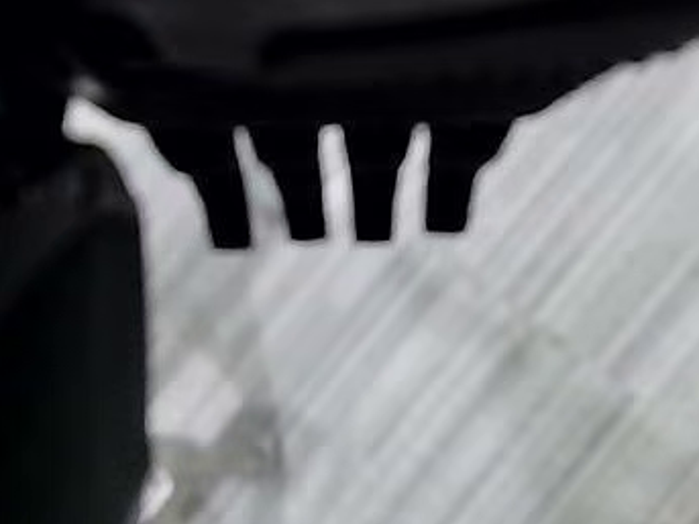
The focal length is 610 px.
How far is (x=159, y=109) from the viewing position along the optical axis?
66 millimetres

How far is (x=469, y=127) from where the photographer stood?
0.12 m

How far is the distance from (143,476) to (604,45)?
8.1cm

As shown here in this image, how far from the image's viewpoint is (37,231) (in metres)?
0.06

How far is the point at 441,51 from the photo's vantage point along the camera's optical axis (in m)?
0.06

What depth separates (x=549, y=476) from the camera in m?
0.59

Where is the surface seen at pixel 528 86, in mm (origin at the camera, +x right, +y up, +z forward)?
(20, 20, 67)

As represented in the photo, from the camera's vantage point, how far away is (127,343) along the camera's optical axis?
78mm

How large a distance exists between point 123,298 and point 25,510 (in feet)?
0.08

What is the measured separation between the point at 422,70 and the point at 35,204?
4.2cm

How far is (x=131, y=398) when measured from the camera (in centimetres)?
8.1

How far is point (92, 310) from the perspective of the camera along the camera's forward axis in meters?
0.07

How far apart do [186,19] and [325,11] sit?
0.01 m

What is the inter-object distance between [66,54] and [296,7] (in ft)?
0.07

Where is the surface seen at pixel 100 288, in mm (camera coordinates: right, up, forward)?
(-29, -3, 72)

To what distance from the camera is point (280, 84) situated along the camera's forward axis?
0.06 metres

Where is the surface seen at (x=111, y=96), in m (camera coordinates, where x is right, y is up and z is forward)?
(-0.024, 0.017, 0.063)
